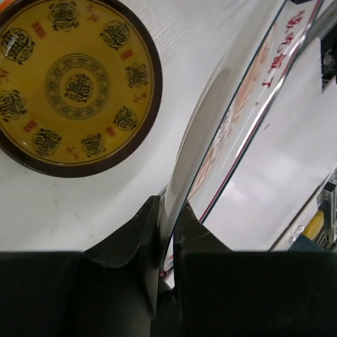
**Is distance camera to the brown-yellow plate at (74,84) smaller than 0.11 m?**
nope

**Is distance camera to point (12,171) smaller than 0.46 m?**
yep

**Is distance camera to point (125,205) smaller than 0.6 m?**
yep

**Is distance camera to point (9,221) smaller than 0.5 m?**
yep

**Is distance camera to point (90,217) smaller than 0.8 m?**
yep

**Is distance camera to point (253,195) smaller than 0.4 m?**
nope

